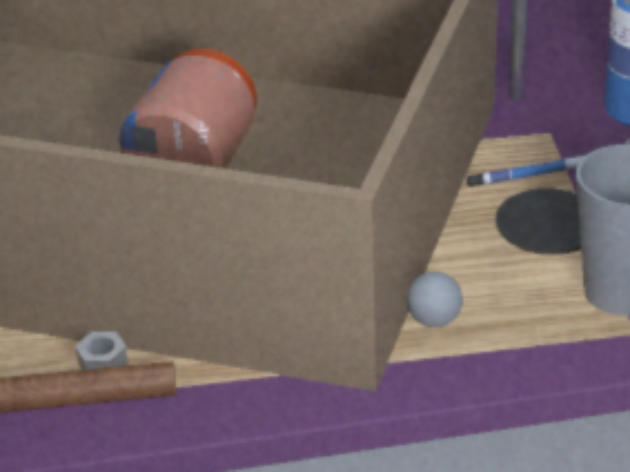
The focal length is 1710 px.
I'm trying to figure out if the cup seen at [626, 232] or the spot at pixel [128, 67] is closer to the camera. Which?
The cup seen at [626, 232]
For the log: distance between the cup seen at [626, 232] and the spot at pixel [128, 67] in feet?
1.9 ft
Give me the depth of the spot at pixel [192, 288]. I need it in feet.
4.1 ft
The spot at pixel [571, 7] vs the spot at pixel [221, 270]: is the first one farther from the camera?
Yes
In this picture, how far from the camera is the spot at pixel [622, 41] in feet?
4.8 ft
